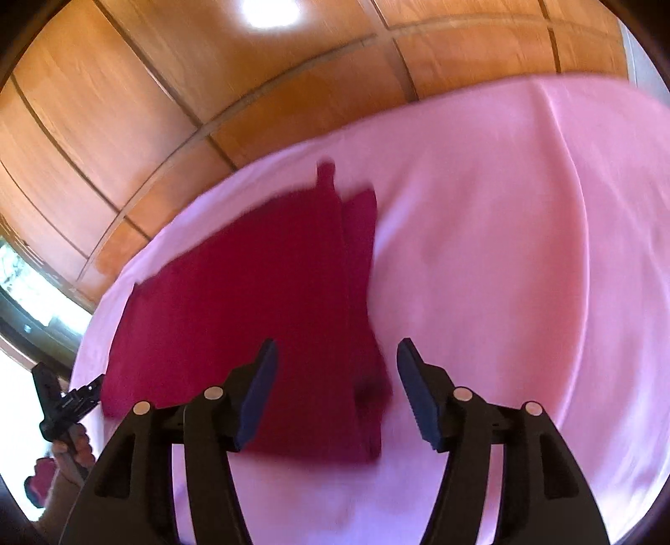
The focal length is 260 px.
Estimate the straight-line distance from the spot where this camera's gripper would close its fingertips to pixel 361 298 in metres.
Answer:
0.067

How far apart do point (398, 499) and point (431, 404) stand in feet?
0.297

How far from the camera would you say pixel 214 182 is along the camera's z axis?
0.504 metres

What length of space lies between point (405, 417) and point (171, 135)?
1.954 feet

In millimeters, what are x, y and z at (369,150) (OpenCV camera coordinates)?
(43, -164, 296)

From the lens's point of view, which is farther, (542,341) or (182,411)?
(542,341)

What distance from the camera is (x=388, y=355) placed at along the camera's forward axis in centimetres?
15.9

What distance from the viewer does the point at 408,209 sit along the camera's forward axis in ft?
0.697

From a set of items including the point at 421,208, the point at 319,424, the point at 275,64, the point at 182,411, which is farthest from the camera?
the point at 275,64

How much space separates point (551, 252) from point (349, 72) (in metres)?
0.406

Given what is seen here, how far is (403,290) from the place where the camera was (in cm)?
17.8

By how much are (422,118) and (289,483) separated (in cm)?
41.4

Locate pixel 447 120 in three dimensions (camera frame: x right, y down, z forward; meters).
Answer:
(0.143, -0.204, 0.262)

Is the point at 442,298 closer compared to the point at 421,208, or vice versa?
the point at 442,298

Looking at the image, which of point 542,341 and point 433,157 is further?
point 433,157

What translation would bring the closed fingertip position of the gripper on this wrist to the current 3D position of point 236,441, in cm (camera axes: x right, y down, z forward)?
(-3.0, 1.1, -6.7)

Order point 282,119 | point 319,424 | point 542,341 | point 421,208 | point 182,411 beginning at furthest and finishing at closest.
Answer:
point 282,119 > point 421,208 > point 319,424 > point 542,341 > point 182,411

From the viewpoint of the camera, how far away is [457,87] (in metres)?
0.333

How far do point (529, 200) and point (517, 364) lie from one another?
133mm

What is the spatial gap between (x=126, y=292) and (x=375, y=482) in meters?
0.689

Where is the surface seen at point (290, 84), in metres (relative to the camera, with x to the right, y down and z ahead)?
(-0.076, -0.337, 0.347)

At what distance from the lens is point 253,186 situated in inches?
15.73

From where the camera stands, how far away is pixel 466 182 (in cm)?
19.8

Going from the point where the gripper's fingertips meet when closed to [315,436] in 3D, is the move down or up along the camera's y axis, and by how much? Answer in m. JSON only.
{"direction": "down", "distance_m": 0.064}

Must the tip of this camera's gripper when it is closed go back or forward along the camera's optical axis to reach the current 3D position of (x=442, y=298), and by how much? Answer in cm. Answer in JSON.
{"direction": "forward", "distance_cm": 3.2}

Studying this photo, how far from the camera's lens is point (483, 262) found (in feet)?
0.522

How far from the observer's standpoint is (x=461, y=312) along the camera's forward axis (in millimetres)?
151
